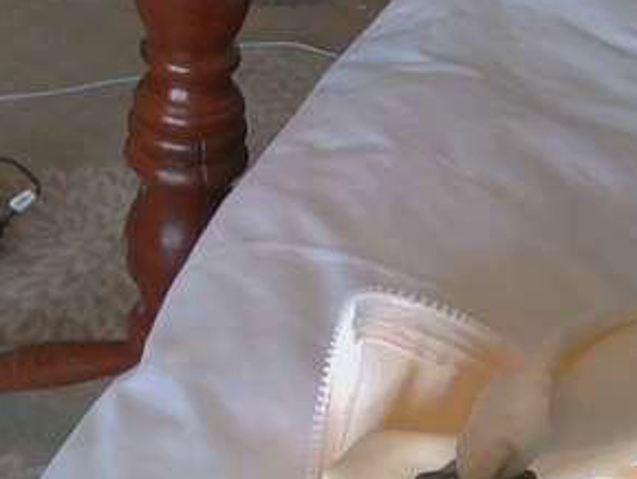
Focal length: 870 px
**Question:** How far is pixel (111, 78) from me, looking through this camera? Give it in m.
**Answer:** Estimated at 1.74 m.

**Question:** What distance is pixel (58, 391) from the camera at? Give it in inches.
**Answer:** 43 in or so.

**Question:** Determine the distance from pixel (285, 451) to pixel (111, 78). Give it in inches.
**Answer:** It comes to 61 in.

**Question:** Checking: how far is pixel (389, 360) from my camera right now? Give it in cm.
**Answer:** Around 30 cm.

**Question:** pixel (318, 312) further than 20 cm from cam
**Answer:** Yes.

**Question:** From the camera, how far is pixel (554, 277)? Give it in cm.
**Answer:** 38 cm, roughly.

